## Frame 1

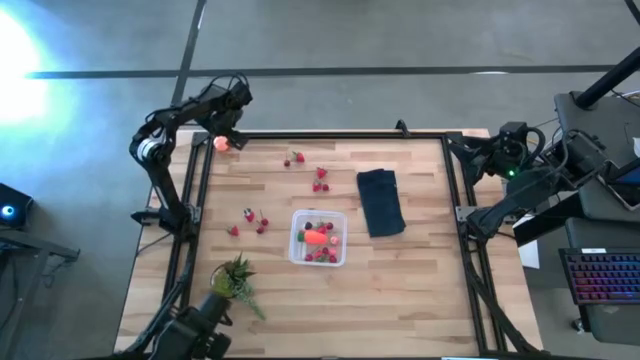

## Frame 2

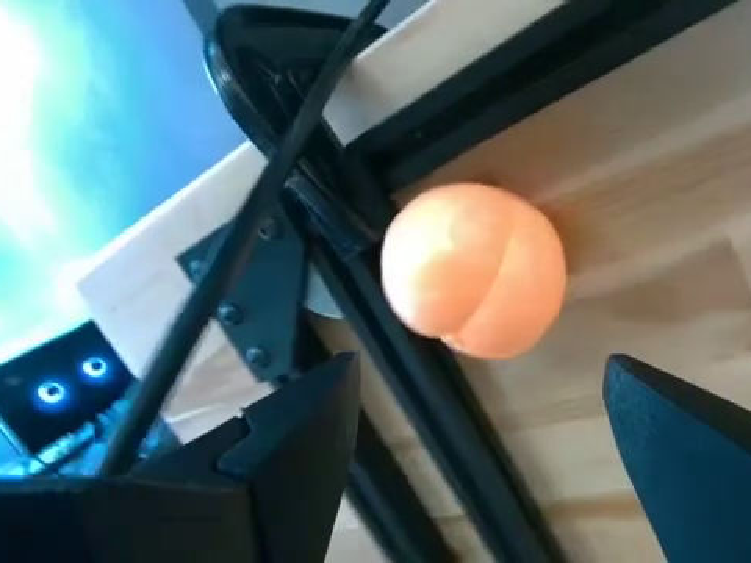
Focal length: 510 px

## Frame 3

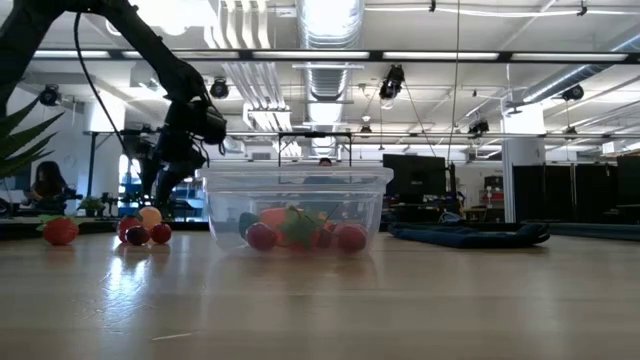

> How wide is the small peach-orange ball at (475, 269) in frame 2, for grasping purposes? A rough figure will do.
The small peach-orange ball at (475, 269) in frame 2 is roughly 2 inches across.
